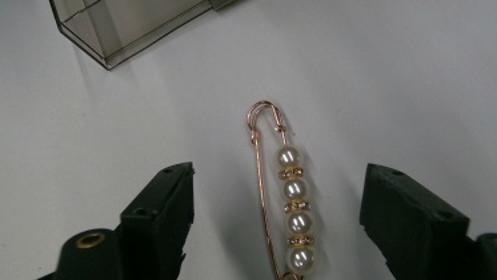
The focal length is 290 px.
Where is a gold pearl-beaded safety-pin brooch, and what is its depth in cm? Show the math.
Location: (299, 219)
Edge pixels: (260, 200), (308, 192)
Apparent span = sqrt((308 - 260)**2 + (200 - 192)**2) = 49 px
True span ~ 1.9 cm
Distance from the camera = focal length * true span / apparent span = 290 * 1.9 / 49 = 11.2 cm
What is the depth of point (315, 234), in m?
0.111
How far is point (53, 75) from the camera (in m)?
0.156
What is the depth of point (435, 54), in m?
0.124
